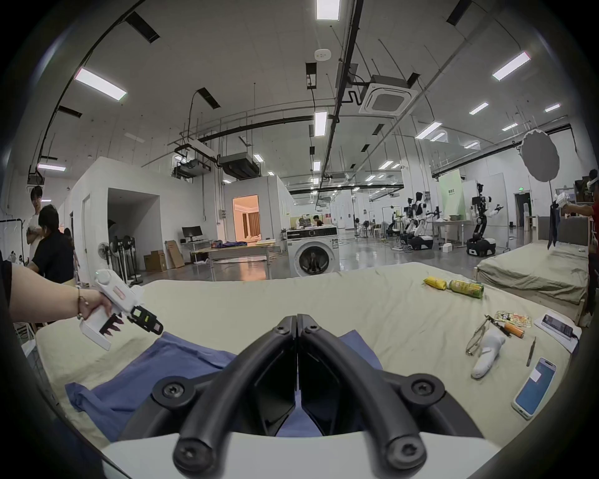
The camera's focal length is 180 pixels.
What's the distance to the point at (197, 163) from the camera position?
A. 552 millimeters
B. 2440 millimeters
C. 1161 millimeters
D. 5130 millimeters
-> D
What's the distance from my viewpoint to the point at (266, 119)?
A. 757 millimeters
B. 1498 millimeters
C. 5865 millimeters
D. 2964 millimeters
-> C
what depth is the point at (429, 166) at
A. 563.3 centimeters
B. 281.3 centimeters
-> A
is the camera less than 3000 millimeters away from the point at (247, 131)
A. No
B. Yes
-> A
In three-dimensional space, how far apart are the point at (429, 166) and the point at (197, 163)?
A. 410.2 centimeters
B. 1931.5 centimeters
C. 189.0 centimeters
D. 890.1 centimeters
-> D
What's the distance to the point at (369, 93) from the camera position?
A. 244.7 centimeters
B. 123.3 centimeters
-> A
